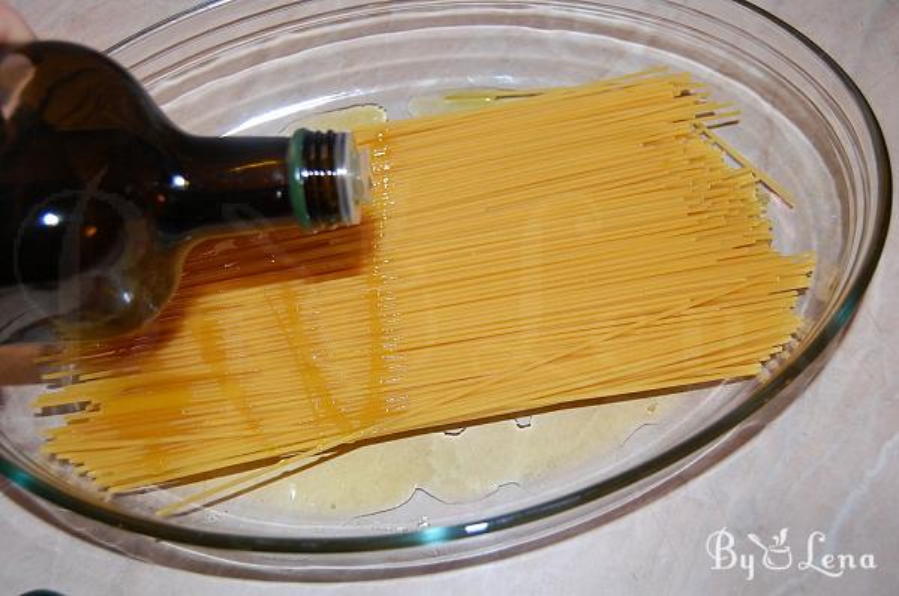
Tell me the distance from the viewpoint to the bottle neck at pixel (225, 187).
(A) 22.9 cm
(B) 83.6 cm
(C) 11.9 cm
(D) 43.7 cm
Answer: (D)
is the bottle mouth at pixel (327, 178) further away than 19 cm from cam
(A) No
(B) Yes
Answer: (B)
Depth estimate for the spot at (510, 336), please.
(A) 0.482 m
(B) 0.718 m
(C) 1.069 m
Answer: (A)
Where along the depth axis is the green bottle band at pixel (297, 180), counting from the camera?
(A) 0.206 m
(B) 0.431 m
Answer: (B)
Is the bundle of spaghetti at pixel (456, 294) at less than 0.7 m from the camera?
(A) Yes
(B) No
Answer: (A)
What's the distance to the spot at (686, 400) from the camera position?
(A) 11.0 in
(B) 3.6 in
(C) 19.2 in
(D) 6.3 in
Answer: (C)
